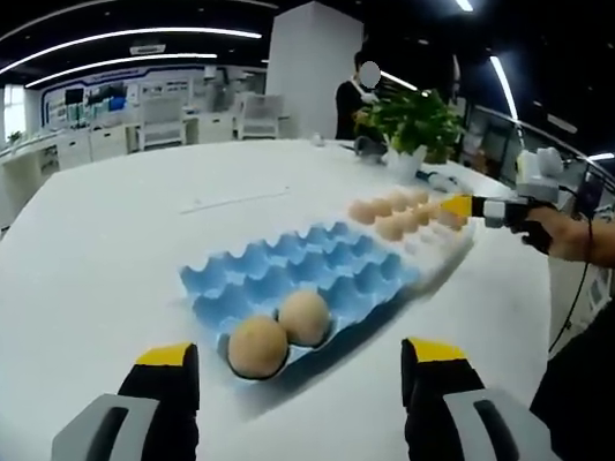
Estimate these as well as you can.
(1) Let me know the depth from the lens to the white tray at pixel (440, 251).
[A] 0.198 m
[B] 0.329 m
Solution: B
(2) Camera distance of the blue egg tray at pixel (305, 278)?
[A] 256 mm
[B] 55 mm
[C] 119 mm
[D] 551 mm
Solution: A
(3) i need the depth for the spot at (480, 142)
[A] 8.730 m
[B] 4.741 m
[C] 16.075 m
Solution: B
